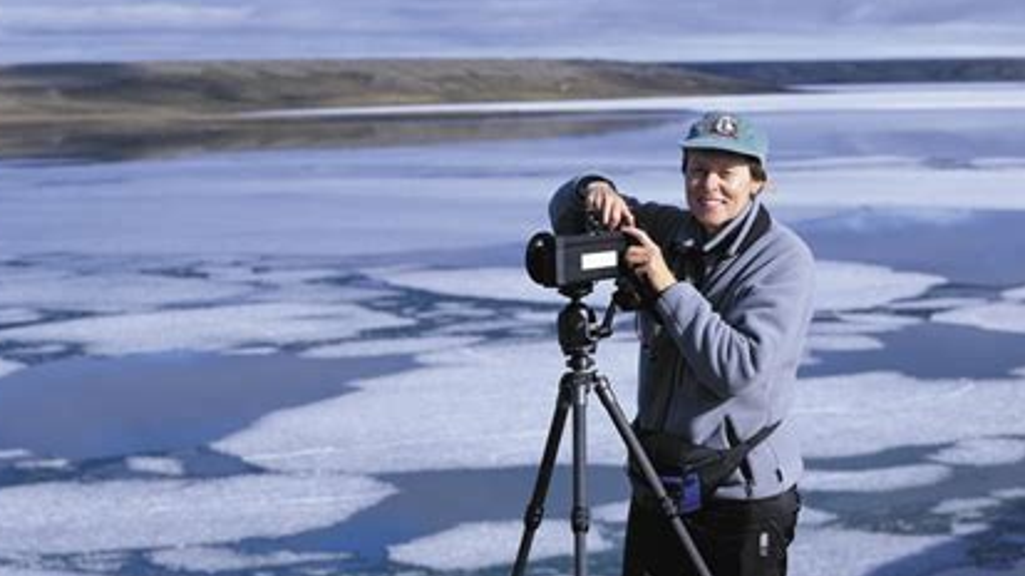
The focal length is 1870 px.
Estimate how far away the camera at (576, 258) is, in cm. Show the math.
Edge pixels: (524, 261), (623, 262)
Real span ≈ 20.4 cm
Span in the image = √((623 - 524)² + (262 - 261)²) = 99 px
Distance = focal length · real span / span in the image = 1870 · 20.4 / 99 = 385.3 cm
